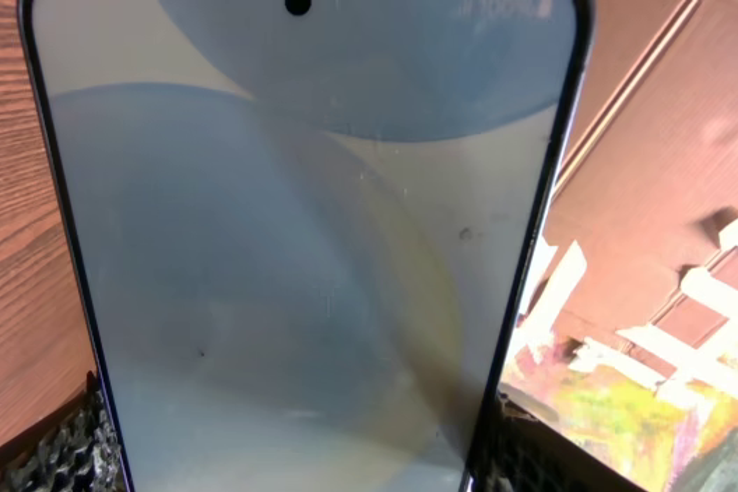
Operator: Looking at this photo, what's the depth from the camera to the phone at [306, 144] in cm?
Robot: about 6.5 cm
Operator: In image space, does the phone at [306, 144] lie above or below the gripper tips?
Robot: above
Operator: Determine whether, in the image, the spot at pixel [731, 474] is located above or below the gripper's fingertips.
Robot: below
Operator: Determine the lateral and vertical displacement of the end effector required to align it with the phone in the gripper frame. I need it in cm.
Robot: 0.1 cm right / 5.7 cm up
